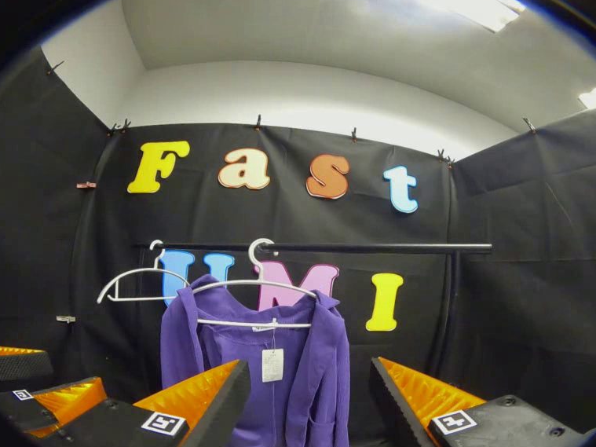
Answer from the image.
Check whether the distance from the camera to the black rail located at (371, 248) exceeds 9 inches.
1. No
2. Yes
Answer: 2. Yes
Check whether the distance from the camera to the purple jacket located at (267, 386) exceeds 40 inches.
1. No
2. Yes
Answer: 1. No
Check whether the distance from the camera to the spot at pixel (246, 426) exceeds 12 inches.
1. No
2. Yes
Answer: 2. Yes
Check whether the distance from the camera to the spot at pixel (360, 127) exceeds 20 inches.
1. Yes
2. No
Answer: 1. Yes
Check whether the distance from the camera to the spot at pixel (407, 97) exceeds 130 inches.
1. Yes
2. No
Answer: 2. No
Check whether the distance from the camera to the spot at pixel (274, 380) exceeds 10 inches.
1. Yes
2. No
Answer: 1. Yes
